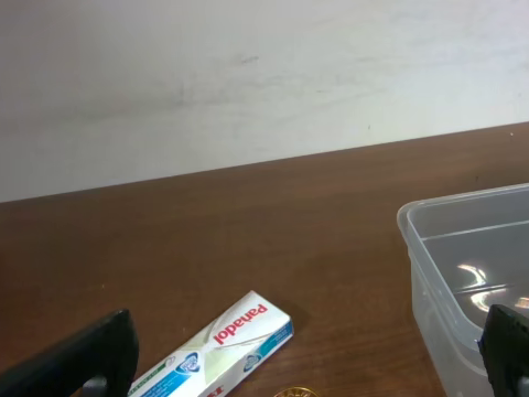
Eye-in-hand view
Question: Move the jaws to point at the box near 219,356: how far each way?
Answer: Left: 6.7 cm, then down: 14.1 cm

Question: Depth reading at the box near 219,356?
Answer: 25.5 cm

